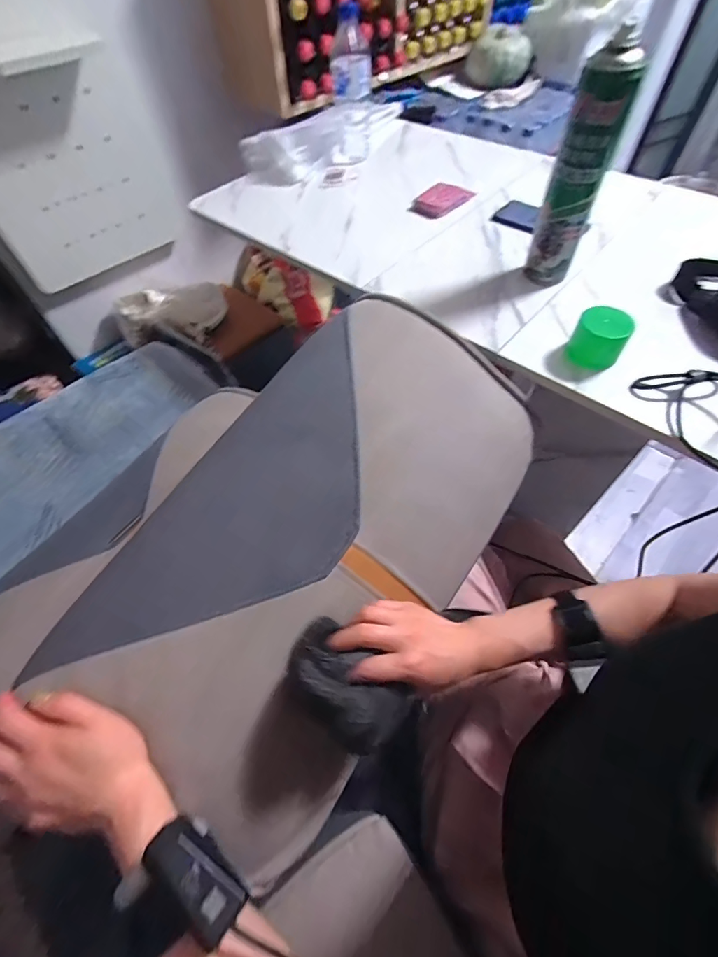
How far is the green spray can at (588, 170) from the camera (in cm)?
53.0
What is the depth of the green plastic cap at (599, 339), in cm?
51.6
